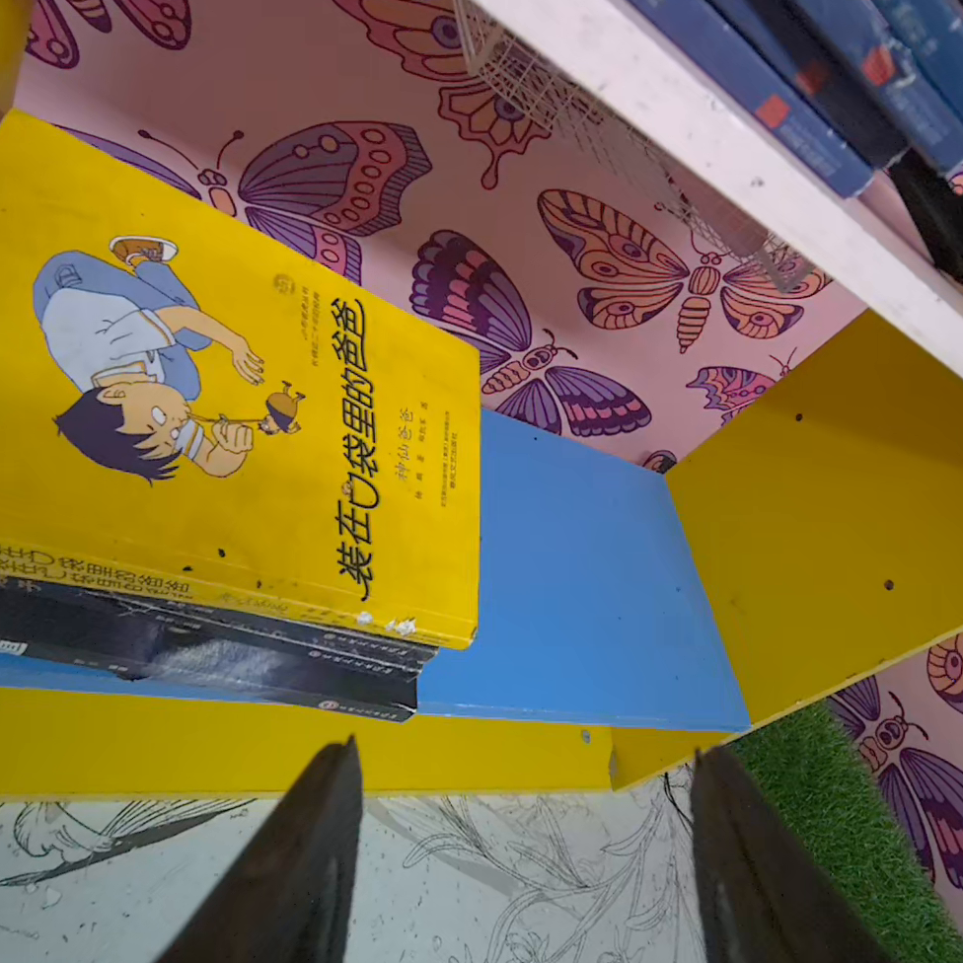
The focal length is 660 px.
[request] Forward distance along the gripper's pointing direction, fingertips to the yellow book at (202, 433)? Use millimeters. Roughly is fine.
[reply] 145 mm
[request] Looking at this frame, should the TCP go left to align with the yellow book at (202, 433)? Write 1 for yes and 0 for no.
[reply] 1
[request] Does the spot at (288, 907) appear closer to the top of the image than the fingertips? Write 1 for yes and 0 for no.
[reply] 0
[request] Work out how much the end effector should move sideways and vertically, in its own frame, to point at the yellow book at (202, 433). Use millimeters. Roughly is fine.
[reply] 110 mm left; 25 mm down
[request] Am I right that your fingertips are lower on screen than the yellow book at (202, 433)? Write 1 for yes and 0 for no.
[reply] 1
